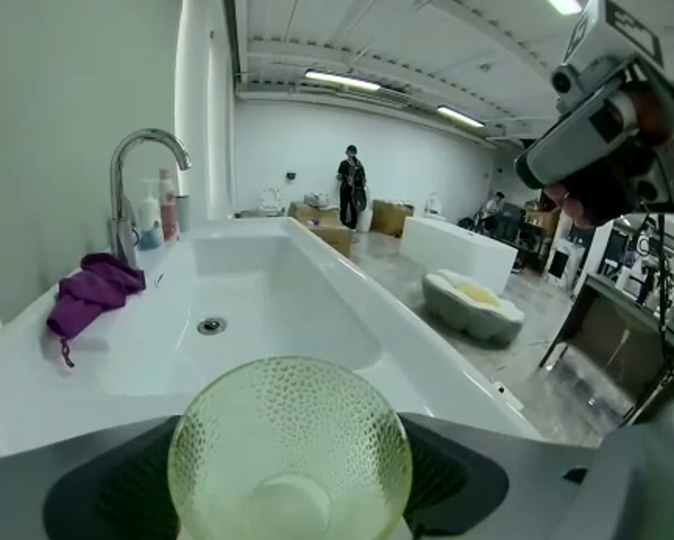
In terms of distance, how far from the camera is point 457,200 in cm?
596.0

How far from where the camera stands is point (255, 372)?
0.282 feet

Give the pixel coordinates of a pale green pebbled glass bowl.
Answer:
(289,468)

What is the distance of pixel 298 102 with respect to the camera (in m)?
4.091

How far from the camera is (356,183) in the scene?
4.388m

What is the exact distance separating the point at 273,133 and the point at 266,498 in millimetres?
5008

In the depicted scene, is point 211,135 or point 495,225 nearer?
point 211,135

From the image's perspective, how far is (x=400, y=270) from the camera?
300.4 centimetres

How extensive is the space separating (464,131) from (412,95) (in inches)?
73.00

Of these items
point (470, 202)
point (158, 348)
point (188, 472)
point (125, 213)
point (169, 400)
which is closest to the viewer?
point (188, 472)

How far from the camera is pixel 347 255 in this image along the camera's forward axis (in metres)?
2.807

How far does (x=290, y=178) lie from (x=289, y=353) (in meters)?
4.624

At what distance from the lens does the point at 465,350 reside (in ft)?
5.077

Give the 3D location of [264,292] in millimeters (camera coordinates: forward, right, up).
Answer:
(625, -199, -61)

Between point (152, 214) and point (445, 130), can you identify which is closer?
point (152, 214)

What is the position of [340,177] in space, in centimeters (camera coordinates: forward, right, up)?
(457.4, 10.8, 181.9)

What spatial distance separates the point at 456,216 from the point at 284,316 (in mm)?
6631

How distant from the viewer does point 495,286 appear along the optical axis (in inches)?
111.98
